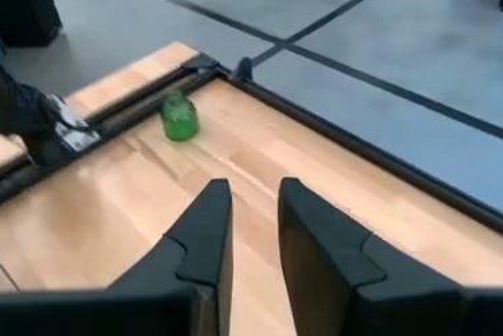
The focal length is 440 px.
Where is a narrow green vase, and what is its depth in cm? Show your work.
Pixel: (181, 120)
Edges: (172, 92), (185, 139)
Apparent size = sqrt((185 - 172)^2 + (139 - 92)^2) = 49 px
Real size ≈ 8.5 cm
Depth = focal length * real size / apparent size = 440 * 8.5 / 49 = 76.3 cm
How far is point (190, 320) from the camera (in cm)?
4.1
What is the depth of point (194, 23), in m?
3.023
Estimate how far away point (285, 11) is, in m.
3.015
